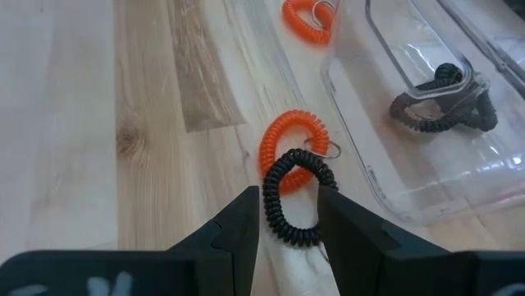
You point straight at the black spring keychain near (289, 201) after moving 0.5 cm to the right and 3.1 cm down.
